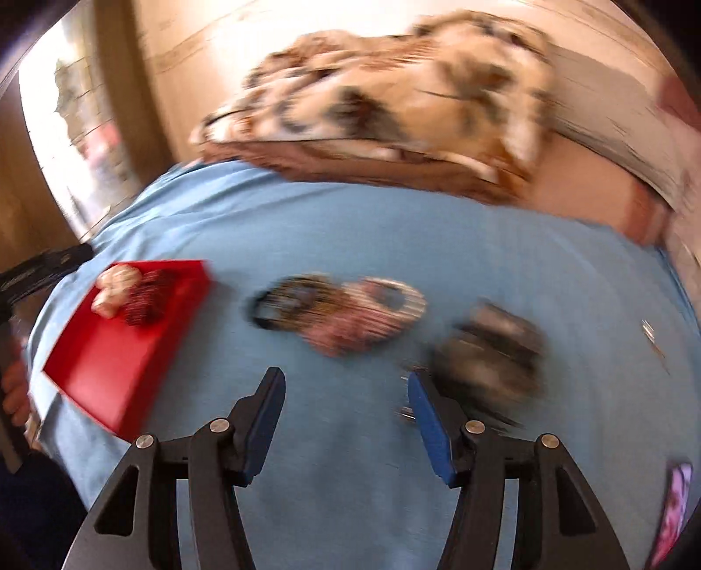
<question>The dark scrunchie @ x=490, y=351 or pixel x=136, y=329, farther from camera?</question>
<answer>pixel x=136, y=329</answer>
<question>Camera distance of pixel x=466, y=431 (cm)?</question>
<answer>7.1</answer>
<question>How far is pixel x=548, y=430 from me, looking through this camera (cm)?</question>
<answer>16.2</answer>
